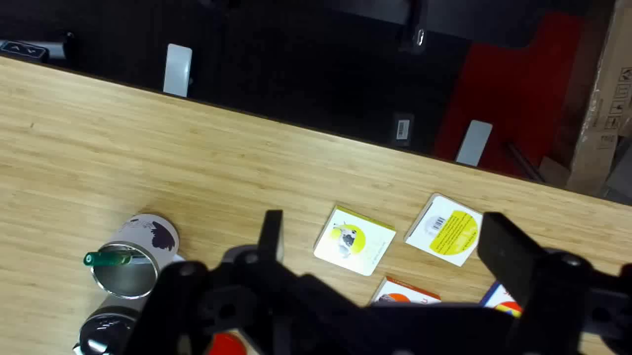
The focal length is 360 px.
How far does the camera sit from the surface at 134,320?
A. 53 centimeters
B. 198 centimeters
C. 103 centimeters
A
How far does the camera sit from the surface at 51,145?
A. 86 centimeters
B. 51 centimeters
B
How far does the camera sit from the surface at 98,33?
A. 297 centimeters
B. 188 centimeters
C. 119 centimeters
C
How far does the camera sit from the surface at 310,219?
A. 100 centimeters
B. 55 centimeters
C. 17 centimeters
D. 30 centimeters
B
How far does the camera sit from the surface at 325,123?
A. 127 centimeters
B. 197 centimeters
A
How far does the camera sit from the surface at 229,37?
A. 57 centimeters
B. 118 centimeters
B
How far back from the lens is the surface at 117,177?
A. 53 centimeters
B. 27 centimeters
A
